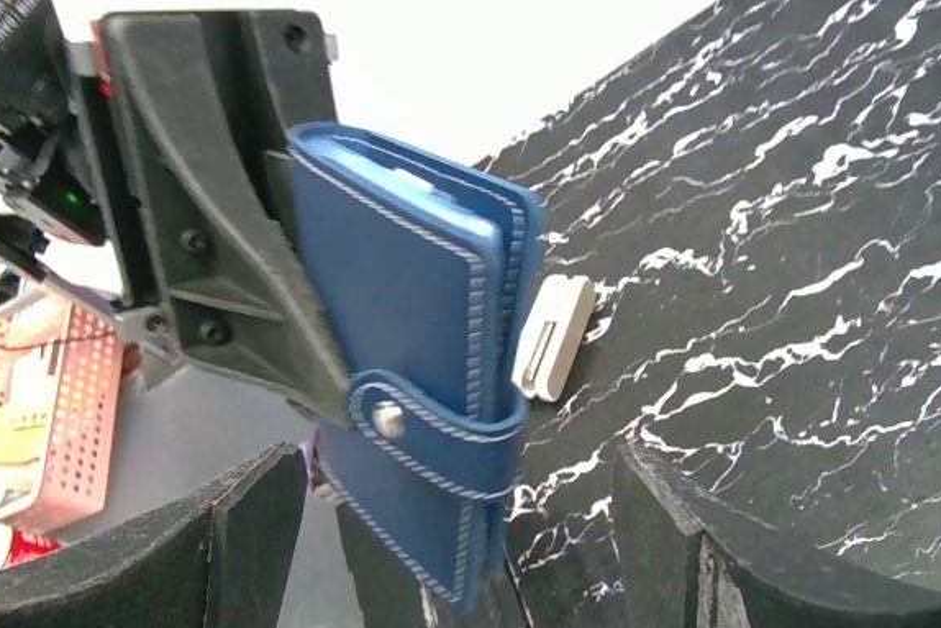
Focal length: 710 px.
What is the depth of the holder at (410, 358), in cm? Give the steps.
Physical size ≈ 11.1 cm
Edge pixels: (413, 146), (449, 602)
Size in the image = sqrt((449 - 413)^2 + (602 - 146)^2) = 457 px
Depth = focal length * physical size / size in the image = 710 * 11.1 / 457 = 17.2 cm
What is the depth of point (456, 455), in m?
0.152
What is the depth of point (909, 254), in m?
0.473
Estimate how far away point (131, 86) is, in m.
0.184
